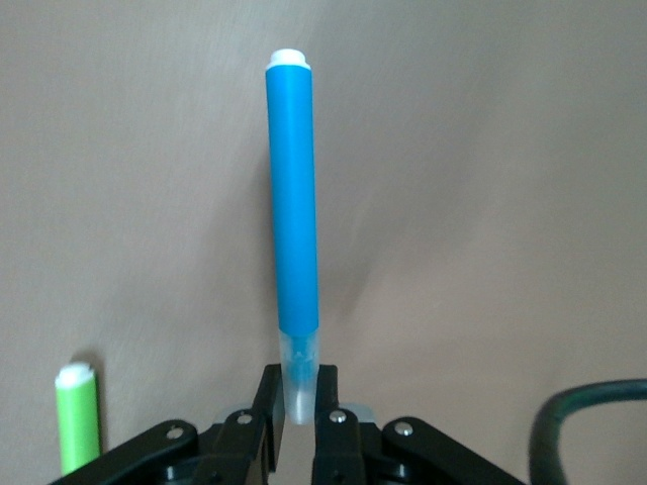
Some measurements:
Prompt: Actual length of the blue marker near <288, 75>, please. Tell me briefly.
Response: I make the blue marker near <288, 75> about 13 cm.

Prompt: How far does the camera sit from the lime green pen near <77, 406>? Tell me briefly.
Response: The camera is 17 cm from the lime green pen near <77, 406>.

Prompt: Is the breadth of the blue marker near <288, 75> smaller than 2.6 cm? Answer yes or no.
Response: Yes

Prompt: Report the depth value at the blue marker near <288, 75>. Tell me briefly.
Response: The camera is 12 cm from the blue marker near <288, 75>.

